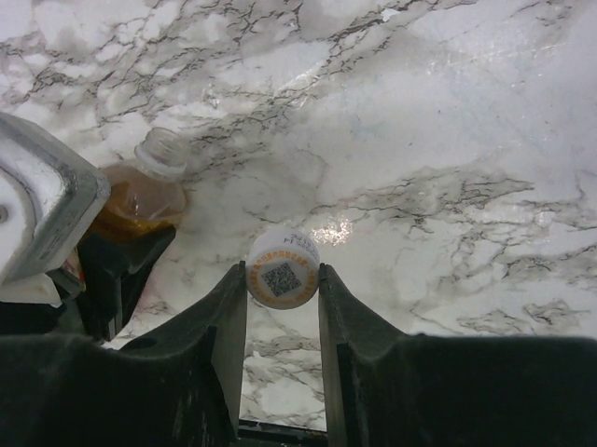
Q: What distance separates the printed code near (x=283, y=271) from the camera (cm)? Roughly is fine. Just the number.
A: 14
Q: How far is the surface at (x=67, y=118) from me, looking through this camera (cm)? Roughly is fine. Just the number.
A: 28
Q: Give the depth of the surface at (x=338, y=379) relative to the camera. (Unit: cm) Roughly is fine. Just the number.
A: 7
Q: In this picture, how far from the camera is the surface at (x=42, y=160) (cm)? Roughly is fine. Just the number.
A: 11
